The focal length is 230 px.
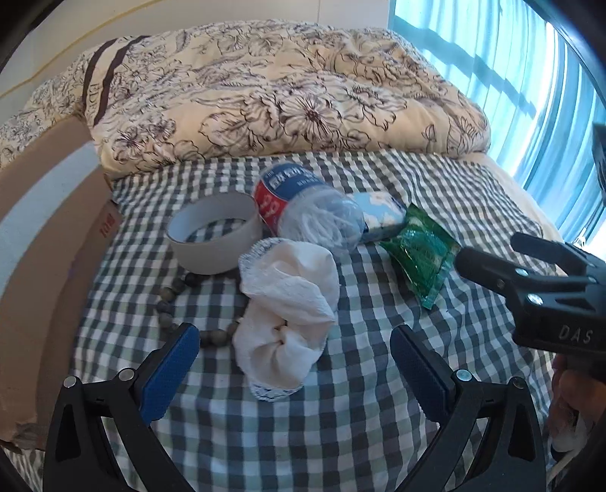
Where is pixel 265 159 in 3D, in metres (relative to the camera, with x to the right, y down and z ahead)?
(-0.038, -0.133, 0.290)

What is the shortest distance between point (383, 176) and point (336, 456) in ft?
0.95

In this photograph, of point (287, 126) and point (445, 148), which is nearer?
point (287, 126)

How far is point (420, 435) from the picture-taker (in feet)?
0.32

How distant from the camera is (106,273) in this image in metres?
0.18

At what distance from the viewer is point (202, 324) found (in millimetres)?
152

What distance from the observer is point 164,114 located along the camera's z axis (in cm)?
27.0

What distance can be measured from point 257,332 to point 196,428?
7.3 cm

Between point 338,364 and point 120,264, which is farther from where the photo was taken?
point 120,264

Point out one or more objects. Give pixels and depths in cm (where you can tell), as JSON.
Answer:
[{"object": "white cloth", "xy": [289, 313], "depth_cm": 12.7}, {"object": "bead bracelet", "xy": [170, 299]}, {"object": "checked sheet", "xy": [341, 435], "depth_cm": 10.4}]

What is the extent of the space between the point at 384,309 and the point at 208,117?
1.033ft

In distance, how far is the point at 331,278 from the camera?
0.14m

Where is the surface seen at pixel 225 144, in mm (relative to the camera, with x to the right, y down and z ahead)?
(-93, -158, 283)

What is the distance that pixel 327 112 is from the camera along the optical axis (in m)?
0.28

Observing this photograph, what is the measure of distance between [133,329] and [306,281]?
136 millimetres

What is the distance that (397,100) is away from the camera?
286mm

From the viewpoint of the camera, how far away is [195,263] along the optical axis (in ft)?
0.53
